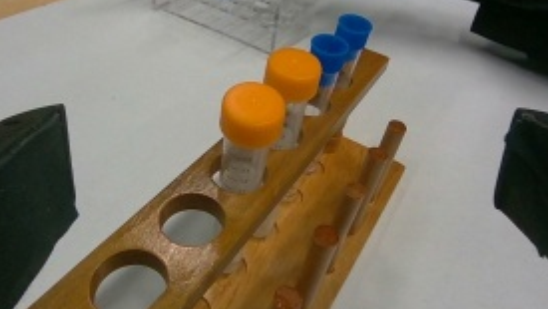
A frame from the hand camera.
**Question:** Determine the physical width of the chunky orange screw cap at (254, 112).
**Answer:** 2.0 cm wide.

